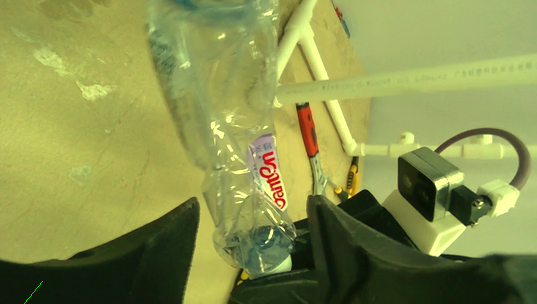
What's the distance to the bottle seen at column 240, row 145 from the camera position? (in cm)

around 15.0 cm

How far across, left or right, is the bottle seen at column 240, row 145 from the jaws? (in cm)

left: 1.0 cm

